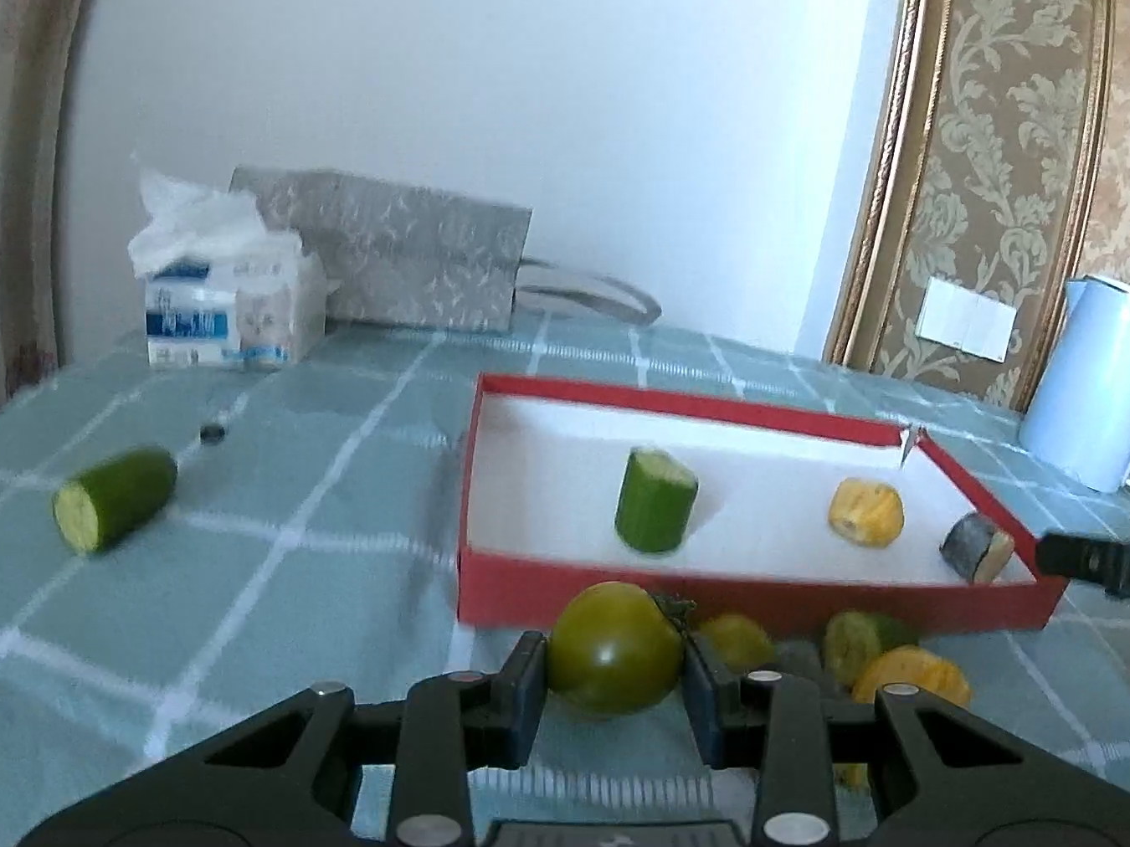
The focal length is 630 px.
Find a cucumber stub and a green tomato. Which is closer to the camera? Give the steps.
Cucumber stub: at (115, 496), depth ≈ 20.5 cm
Green tomato: at (613, 651), depth ≈ 13.7 cm
Depths: 13.7 < 20.5
Closer: green tomato
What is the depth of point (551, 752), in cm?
18.1
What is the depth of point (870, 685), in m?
0.19
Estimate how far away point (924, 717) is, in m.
0.09
